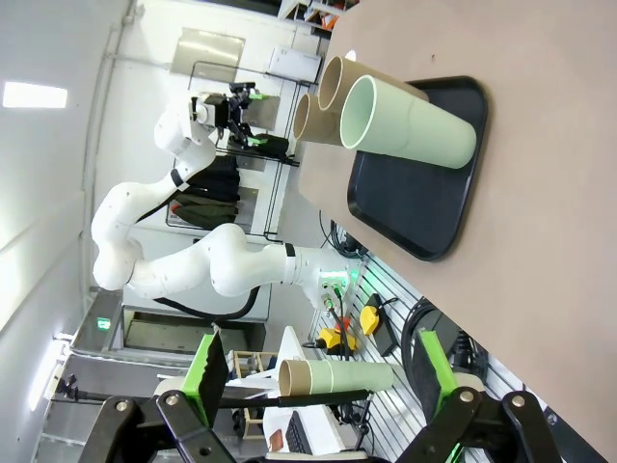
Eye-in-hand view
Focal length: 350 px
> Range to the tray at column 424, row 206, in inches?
around 19.6 inches
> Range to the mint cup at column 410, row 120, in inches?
around 14.2 inches
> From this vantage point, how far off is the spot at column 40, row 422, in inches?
around 95.7 inches
